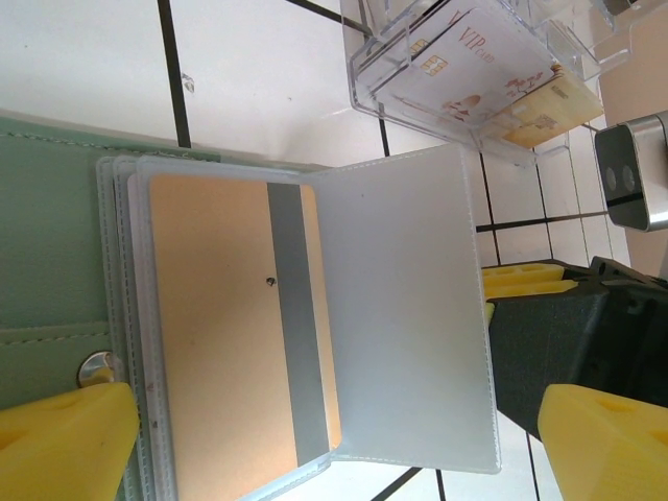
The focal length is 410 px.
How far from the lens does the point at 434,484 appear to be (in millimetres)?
185

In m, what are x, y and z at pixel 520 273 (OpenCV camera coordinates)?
(0.084, 0.009, 0.183)

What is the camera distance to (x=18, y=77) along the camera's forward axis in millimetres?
95

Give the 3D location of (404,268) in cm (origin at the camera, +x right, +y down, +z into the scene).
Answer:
(2.2, 0.5, 12.4)

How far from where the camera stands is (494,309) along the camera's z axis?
14.8 cm

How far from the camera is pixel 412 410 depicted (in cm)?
12.3

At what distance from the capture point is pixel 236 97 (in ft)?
0.450

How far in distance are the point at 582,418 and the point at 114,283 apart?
0.109 m

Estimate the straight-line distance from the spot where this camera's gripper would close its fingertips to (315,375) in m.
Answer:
0.036

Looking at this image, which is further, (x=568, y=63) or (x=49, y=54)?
(x=568, y=63)

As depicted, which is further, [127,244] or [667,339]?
[667,339]

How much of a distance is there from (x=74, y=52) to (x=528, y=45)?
180 mm

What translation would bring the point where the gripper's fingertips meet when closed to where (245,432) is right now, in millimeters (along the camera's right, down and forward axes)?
(-24, 14, 16)

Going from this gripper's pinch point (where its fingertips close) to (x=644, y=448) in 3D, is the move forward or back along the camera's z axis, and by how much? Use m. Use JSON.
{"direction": "back", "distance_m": 0.029}

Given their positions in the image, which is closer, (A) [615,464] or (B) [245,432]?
(A) [615,464]

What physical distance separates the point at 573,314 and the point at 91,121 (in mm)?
157

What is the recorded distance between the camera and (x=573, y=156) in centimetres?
40.9

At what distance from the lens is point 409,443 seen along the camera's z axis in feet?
0.406

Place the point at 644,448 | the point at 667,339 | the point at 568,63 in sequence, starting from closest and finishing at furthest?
the point at 644,448 < the point at 667,339 < the point at 568,63

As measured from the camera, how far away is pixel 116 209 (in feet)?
0.340

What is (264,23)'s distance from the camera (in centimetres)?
14.9

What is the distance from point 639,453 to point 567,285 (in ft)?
0.325

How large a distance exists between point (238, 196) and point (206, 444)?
2.56 inches

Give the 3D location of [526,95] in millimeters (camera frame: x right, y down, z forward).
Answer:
(106, -86, 223)

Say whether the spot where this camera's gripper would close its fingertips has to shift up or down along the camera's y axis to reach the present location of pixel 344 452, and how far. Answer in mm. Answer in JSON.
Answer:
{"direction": "down", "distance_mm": 32}

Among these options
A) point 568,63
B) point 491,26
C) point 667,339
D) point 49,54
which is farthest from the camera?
point 568,63

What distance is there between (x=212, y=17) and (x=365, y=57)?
0.069 m
